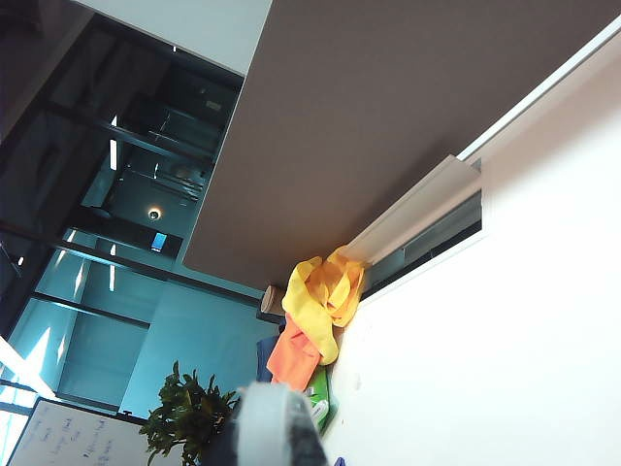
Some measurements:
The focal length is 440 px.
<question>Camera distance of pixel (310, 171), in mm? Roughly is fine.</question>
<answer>735 millimetres</answer>
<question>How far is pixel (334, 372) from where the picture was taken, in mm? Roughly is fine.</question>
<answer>861 millimetres</answer>
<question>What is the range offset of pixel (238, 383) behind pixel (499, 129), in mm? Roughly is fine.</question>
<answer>2581 millimetres</answer>
